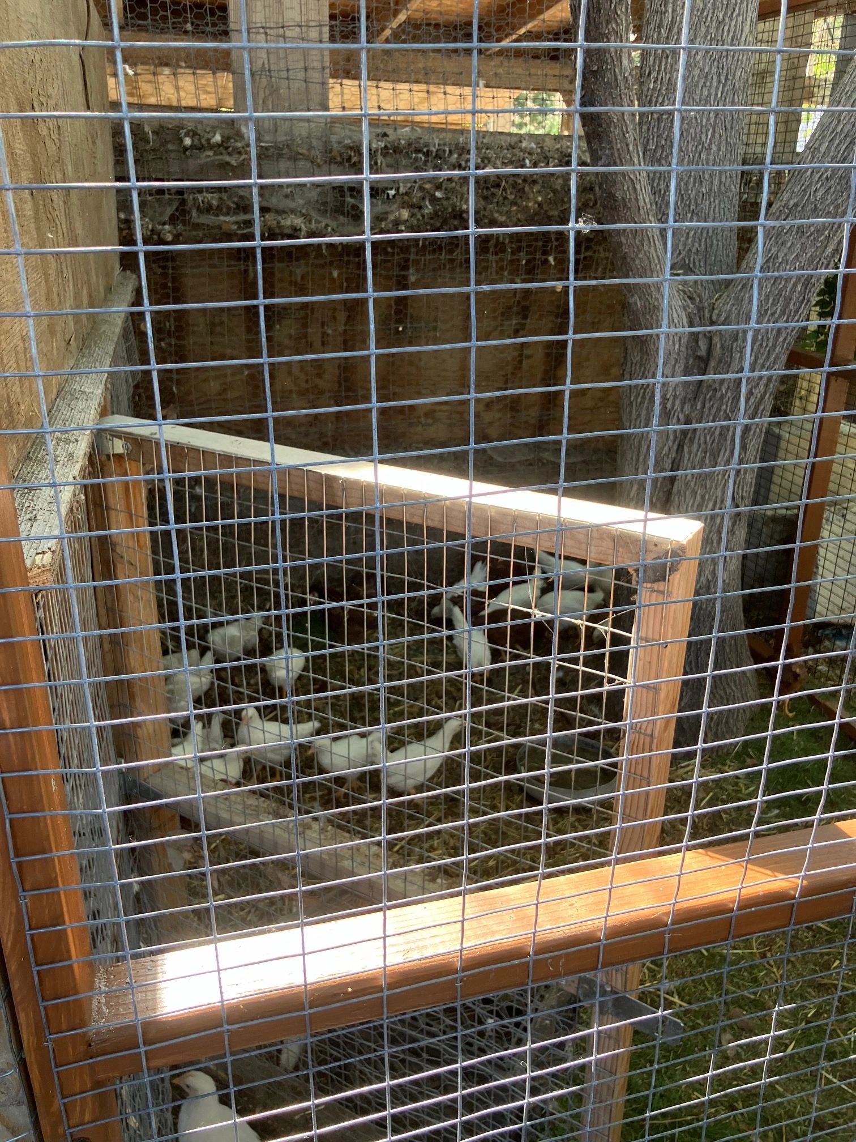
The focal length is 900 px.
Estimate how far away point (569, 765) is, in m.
2.744
